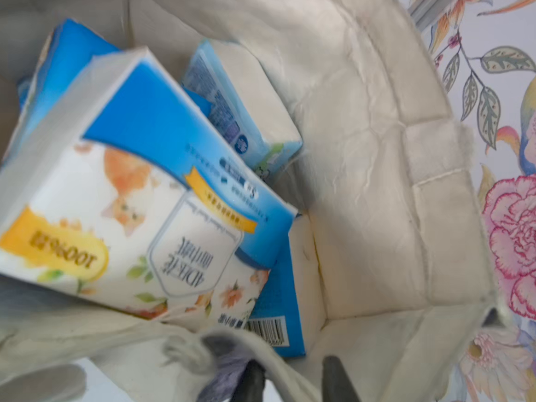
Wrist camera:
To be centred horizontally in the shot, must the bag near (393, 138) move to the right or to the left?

left

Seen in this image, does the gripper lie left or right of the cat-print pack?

right

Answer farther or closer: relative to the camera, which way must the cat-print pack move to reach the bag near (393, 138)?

farther

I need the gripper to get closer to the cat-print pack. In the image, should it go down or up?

up

